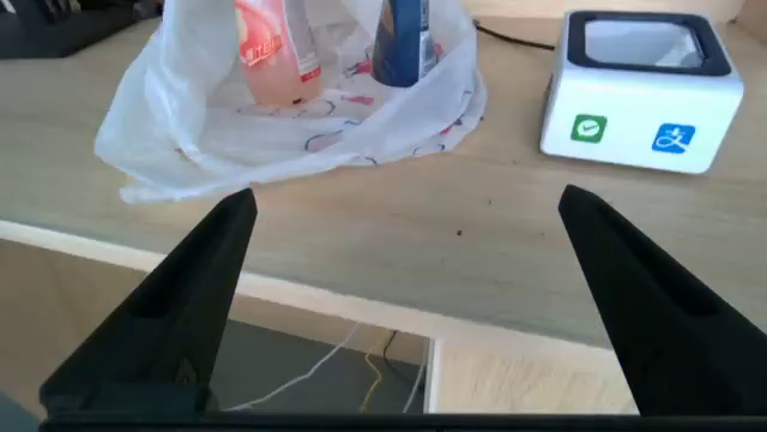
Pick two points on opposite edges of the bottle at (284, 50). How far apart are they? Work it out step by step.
Real size ≈ 6.3 cm
Edge pixels: (240, 55), (315, 48)
Size in the image = sqrt((315 - 240)^2 + (55 - 48)^2) = 75 px
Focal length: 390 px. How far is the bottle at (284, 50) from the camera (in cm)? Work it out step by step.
Depth = focal length * real size / size in the image = 390 * 6.3 / 75 = 32.8 cm
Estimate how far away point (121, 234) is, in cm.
22.8
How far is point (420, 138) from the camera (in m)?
0.261
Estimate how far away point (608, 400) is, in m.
0.191
